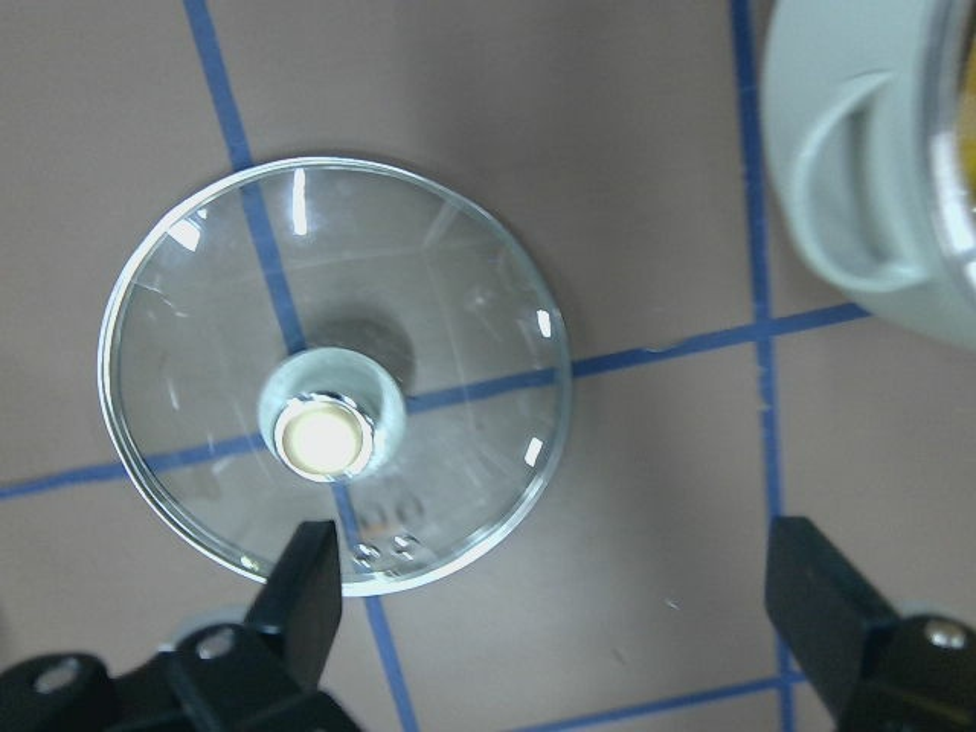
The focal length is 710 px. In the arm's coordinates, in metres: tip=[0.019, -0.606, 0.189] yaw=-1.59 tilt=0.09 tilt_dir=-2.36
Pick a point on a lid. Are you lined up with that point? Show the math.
Lid: at (333, 343)
Spot straight below the gripper: (504, 328)
Gap right in the image ≈ -0.086 m
Gap up in the image ≈ -0.005 m
Image right, in the arm's axes = (cos(yaw), sin(yaw)) = (cos(-1.59), sin(-1.59)) = (-0.019, -1.000)
Image up, in the arm's axes = (-sin(yaw), cos(yaw)) = (1.000, -0.019)
Move = gap right × image right + gap up × image up = -0.086 × (-0.019, -1.000) + (-0.005) × (1.000, -0.019) = (-0.003, 0.086) m
Target = tip + move = (0.019, -0.606) + (-0.003, 0.086) = (0.016, -0.520) m
Length of the move = √((-0.003)² + 0.086²) = 0.086 m
Lined up (within 0.02 m)? 0.086 ≥ 0.02, so no
